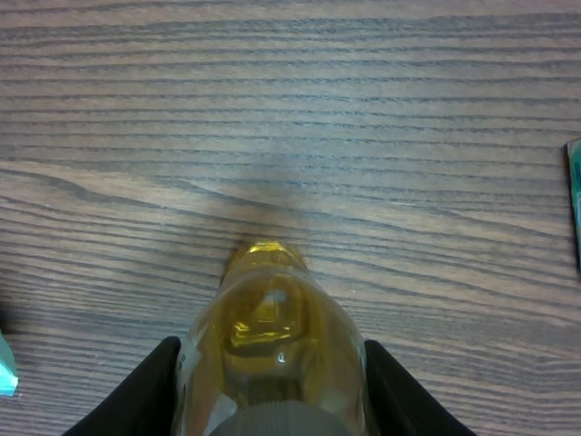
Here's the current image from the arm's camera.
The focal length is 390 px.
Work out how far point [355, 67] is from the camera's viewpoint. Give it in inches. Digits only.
8.0
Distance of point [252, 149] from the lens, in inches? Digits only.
7.9
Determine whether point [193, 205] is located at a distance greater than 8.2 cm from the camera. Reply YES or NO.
YES
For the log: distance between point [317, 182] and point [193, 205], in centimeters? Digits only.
6.5
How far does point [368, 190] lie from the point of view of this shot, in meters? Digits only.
0.205
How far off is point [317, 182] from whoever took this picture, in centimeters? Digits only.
20.3
